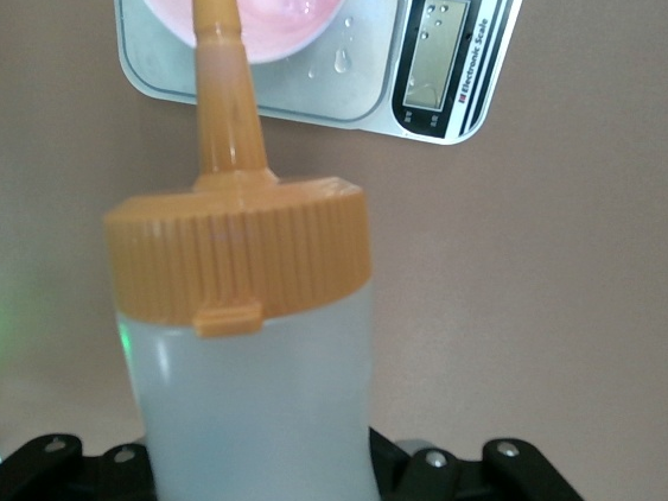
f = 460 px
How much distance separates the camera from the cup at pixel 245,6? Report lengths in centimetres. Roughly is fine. The estimated depth of the cup at pixel 245,6 from the camera is 21 cm.
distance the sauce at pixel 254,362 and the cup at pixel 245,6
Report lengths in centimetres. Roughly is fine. Taking depth into account, the sauce at pixel 254,362 and the cup at pixel 245,6 are 19 cm apart.
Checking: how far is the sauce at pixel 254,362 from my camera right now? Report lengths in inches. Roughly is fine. The distance from the camera to the sauce at pixel 254,362 is 3 in.
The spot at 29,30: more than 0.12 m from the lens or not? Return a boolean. true
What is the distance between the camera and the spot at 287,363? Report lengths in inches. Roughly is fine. The spot at 287,363 sits 3 in from the camera.
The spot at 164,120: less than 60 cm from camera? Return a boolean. true
